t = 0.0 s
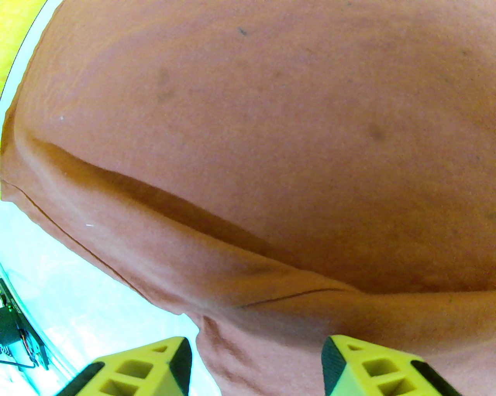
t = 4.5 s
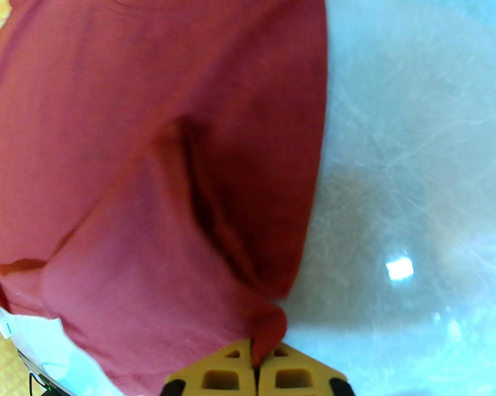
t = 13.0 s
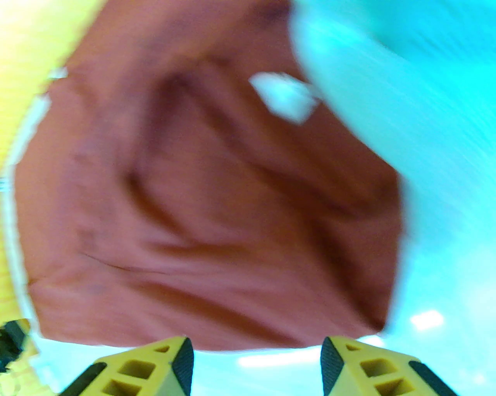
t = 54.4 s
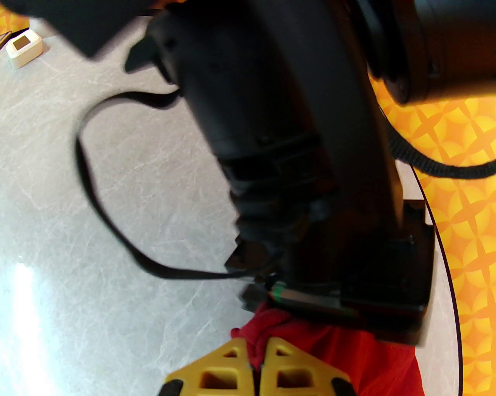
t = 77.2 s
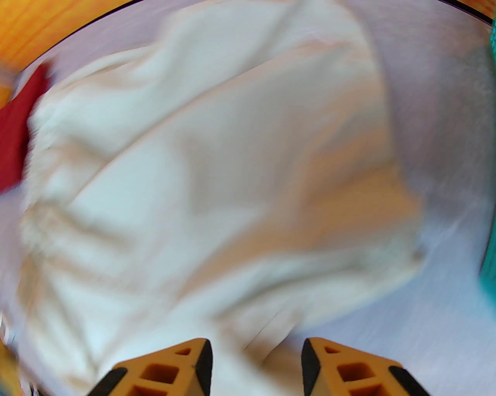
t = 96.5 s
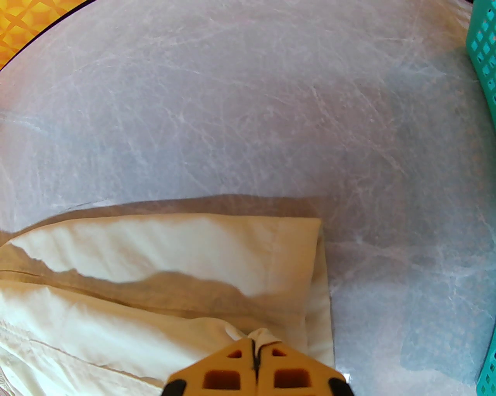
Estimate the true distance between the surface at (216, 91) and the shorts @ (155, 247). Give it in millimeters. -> about 93 millimetres
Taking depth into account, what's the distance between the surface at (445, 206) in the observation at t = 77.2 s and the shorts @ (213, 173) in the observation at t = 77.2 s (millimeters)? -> about 182 millimetres
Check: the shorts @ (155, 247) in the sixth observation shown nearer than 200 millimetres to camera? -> yes
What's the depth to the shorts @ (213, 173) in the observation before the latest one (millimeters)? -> about 196 millimetres
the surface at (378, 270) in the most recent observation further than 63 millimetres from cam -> yes
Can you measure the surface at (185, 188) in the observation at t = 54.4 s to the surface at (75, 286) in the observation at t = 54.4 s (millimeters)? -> about 115 millimetres
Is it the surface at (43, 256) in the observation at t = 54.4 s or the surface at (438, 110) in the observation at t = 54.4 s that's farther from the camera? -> the surface at (438, 110) in the observation at t = 54.4 s
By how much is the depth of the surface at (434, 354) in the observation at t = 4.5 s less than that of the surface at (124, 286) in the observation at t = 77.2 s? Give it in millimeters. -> 128 millimetres
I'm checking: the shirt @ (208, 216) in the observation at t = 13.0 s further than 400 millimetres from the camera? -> no
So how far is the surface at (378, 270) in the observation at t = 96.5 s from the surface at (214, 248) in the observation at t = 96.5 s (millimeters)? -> about 84 millimetres
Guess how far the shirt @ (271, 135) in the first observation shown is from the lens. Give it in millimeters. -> about 114 millimetres
